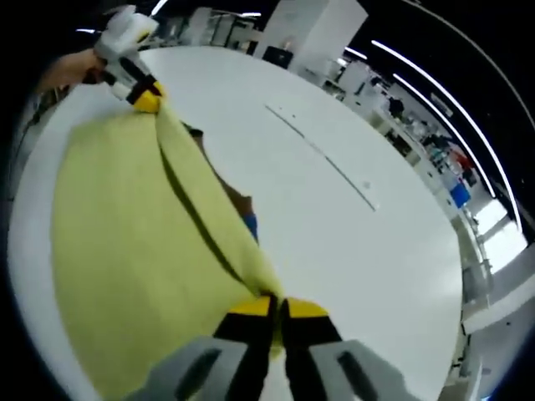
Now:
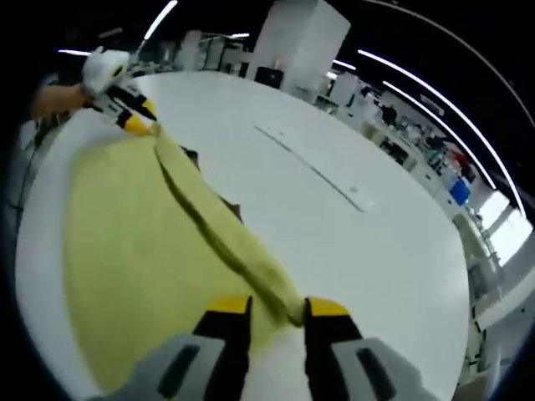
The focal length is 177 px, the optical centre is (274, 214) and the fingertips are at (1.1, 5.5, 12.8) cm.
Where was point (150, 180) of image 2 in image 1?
[147, 163]
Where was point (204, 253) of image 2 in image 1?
[202, 254]
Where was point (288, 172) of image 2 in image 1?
[301, 160]
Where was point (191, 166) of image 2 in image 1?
[194, 148]
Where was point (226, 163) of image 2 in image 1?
[234, 144]
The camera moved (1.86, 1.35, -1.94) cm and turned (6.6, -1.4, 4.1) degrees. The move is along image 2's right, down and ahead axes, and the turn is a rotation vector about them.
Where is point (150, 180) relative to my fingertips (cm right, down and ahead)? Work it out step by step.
In image 1: (147, 163)
Lens distortion: too large to triangulate
Depth ≈ 17.0 cm
Right of the camera ≈ -14.8 cm
Down from the camera ≈ -4.1 cm
From the fingertips = (right, down, depth) − fingertips = (-14.8, -4.1, 17.0) − (1.1, 5.5, 12.8) = (-15.9, -9.6, 4.2) cm
If I closed now, would that point be between the fingertips? no
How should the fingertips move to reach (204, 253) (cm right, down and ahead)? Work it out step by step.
In image 1: (202, 254)
Lens distortion: small
With the camera's turn undone = (202, 254) rotated by (-6.6, 1.4, -4.1) degrees = (208, 281)
Shift in y = 281 − 253 = 28 px
Pixels from centre = 281 − 214 = 67 px
Depth = (focal length × move down − pixels from centre × move ahead) / shift = (177 × 1.35 − 67 × (-1.94)) / 28 = (238.95 − (-129.98)) / 28 = 368.93 / 28 = 13.2 cm
Right of the camera ≈ -5.7 cm
Down from the camera ≈ 3.1 cm
From the fingertips = (right, down, depth) − fingertips = (-5.7, 3.1, 13.2) − (1.1, 5.5, 12.8) = (-6.8, -2.4, 0.4) cm
If I closed now, would that point be between the fingertips? no
